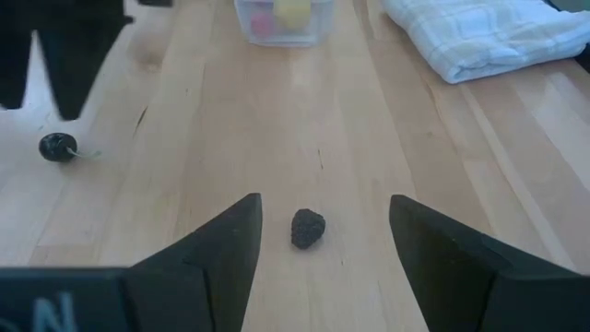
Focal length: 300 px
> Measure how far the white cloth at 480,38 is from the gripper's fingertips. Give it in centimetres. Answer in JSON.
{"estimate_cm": 30.7}
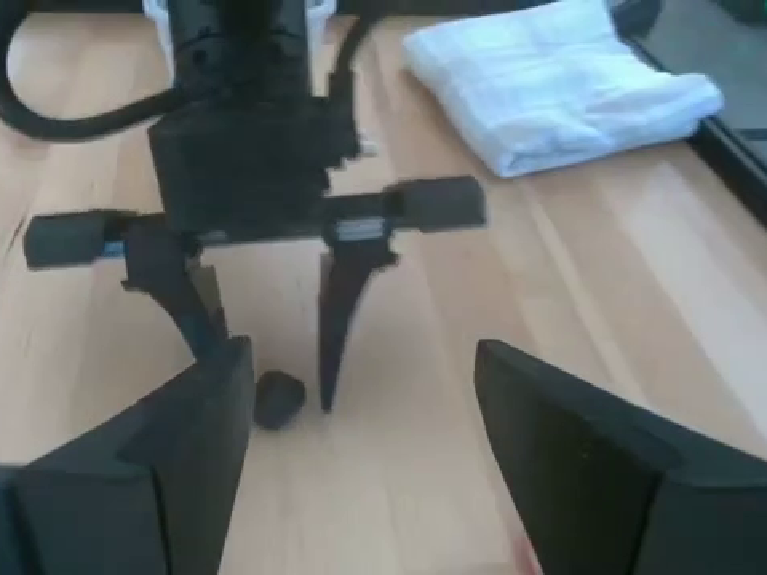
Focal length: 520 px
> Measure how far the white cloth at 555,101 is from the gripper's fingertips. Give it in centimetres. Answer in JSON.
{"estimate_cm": 33.2}
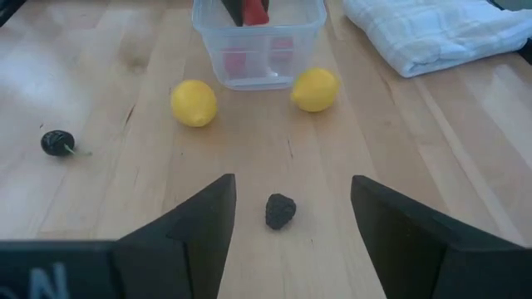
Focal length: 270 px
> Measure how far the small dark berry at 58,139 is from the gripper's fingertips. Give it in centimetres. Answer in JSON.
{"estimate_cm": 24.1}
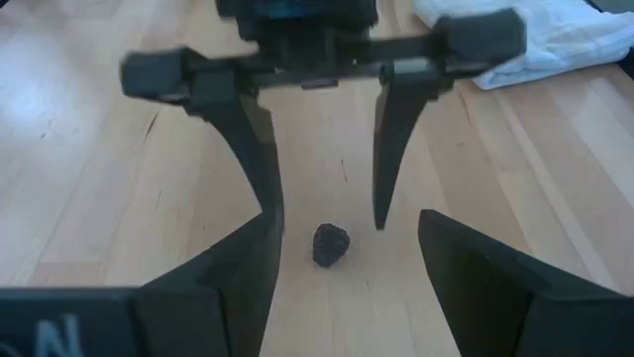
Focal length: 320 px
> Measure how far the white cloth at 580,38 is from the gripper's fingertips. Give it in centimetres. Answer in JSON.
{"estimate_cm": 34.1}
